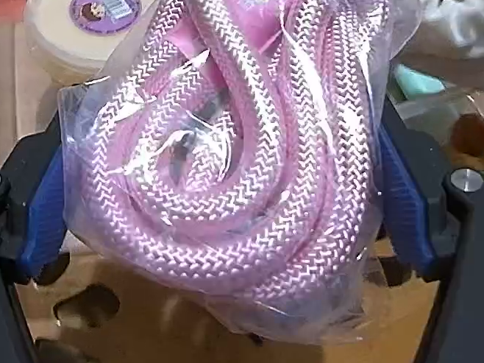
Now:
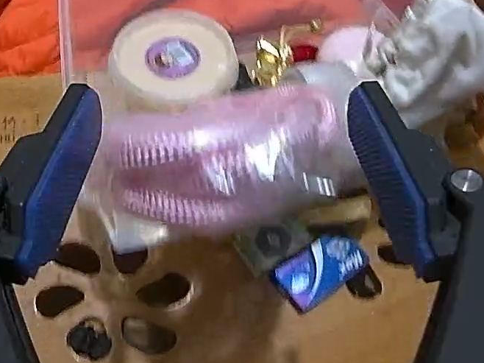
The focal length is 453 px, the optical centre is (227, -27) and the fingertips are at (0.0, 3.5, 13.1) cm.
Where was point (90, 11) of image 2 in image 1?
out of view
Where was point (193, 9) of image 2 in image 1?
out of view
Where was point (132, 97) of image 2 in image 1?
[45, 54]
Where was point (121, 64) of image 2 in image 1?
[37, 11]
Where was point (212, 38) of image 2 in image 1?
out of view
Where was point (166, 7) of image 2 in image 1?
out of view
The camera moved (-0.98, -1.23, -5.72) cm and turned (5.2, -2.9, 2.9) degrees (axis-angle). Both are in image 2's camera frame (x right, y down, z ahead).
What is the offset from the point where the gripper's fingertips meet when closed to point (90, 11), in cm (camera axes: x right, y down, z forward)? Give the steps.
In image 1: out of view, so can't triangulate
Estimated depth ≈ 28.8 cm
Right of the camera ≈ -9.0 cm
Down from the camera ≈ 2.5 cm
From the fingertips = (right, down, depth) - fingertips = (-9.0, 2.5, 28.8) - (0.0, 3.5, 13.1) = (-9.0, -1.0, 15.7) cm
Would closing now pinch that exact spot? no
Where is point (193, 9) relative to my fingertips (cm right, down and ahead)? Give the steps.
In image 1: out of view, so can't triangulate
Estimated depth ≈ 31.4 cm
Right of the camera = (x - centre x) × depth / focal length = (193 - 227) × 31.4 / 453 = -2.4 cm
Down from the camera = (y - centre y) × depth / focal length = (9 - (-27)) × 31.4 / 453 = 2.5 cm
From the fingertips = (right, down, depth) - fingertips = (-2.4, 2.5, 31.4) - (0.0, 3.5, 13.1) = (-2.4, -1.0, 18.3) cm
Would closing now pinch that exact spot? no
